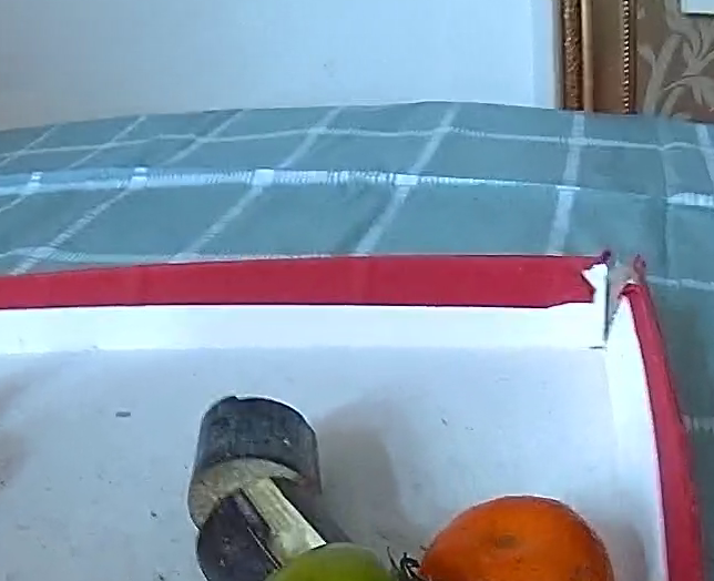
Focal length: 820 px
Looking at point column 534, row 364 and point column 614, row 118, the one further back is point column 614, row 118.
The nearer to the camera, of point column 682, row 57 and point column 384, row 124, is point column 384, row 124.
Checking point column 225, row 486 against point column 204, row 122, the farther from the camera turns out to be point column 204, row 122.
